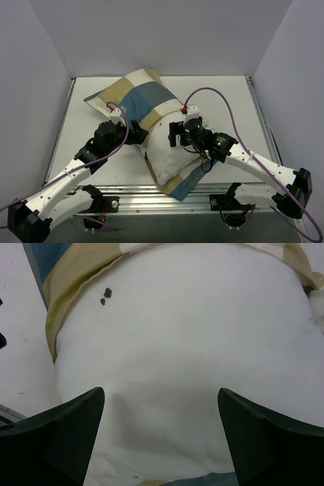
The forward distance from the fingertips along the approach axis to the bare pillow located at x=187, y=344 is 1.2 in.
To grasp the bare pillow located at x=187, y=344, the jaws have to slide right.
